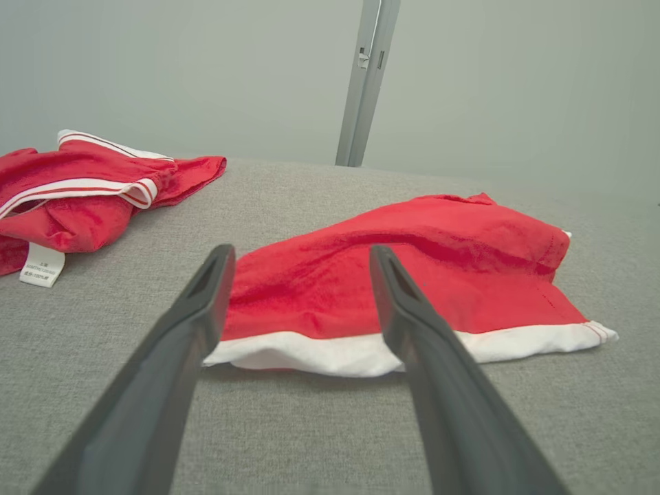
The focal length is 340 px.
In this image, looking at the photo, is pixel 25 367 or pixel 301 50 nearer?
pixel 25 367

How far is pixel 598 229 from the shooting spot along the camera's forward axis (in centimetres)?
43.9

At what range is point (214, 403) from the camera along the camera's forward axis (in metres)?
0.181

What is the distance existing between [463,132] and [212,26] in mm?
606

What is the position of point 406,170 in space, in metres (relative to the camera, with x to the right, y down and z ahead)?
(0.191, -0.194, 0.872)

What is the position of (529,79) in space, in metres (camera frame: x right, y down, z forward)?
(0.447, -0.379, 0.785)

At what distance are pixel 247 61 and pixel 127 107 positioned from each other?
0.914 ft

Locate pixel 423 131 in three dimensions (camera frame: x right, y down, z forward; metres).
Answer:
(0.219, -0.275, 0.818)

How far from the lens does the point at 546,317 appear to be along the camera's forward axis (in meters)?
0.272

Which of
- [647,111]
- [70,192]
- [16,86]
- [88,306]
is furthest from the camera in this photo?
[647,111]

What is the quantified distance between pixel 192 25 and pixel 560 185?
0.994 meters

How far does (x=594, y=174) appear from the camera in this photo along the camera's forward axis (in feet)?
3.172

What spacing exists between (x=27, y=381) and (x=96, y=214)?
126mm

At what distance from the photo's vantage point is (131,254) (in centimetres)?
25.1

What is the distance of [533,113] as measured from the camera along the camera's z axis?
0.835 metres

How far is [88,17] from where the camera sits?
0.561 m

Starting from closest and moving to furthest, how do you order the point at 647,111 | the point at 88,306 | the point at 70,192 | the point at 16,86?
the point at 88,306 → the point at 70,192 → the point at 16,86 → the point at 647,111

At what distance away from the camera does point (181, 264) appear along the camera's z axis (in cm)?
25.2

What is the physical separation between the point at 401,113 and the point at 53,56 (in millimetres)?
743

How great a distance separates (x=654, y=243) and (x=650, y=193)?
0.805 metres

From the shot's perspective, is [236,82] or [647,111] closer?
[236,82]

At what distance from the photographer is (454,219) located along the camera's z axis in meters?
0.264
